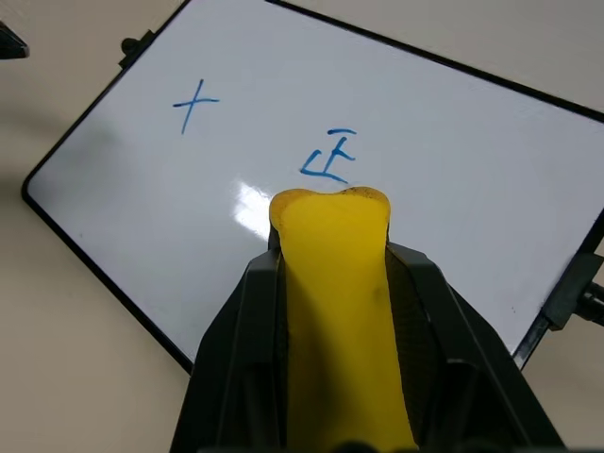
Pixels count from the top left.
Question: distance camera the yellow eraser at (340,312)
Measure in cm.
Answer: approx. 8.8 centimetres

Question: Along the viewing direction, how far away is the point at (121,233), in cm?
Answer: approx. 20.5 centimetres

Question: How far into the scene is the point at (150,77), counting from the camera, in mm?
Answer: approx. 241 millimetres

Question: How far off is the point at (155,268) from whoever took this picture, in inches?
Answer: approx. 7.6 inches

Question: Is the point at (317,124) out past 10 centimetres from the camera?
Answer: yes

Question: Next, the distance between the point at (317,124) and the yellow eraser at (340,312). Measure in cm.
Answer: approx. 13.6 centimetres

